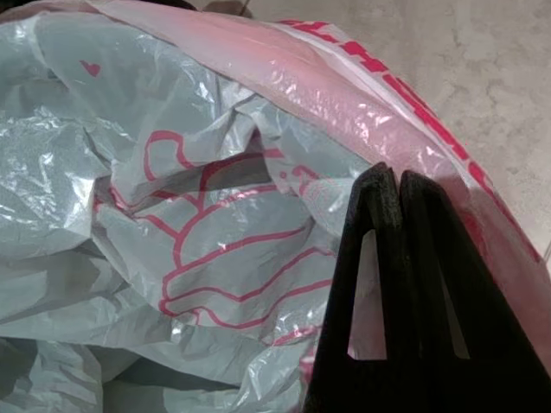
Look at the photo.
[request] Is it more than 8 cm from the camera to the spot at (204, 78)? Write 1 for yes and 0 for no.
[reply] 1
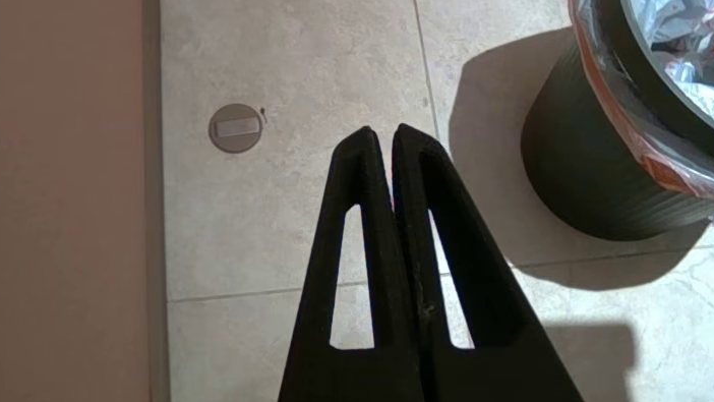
[request] Is it more than 40 cm from the camera to the spot at (114, 129)? Write 1 for yes and 0 for no.
[reply] 1
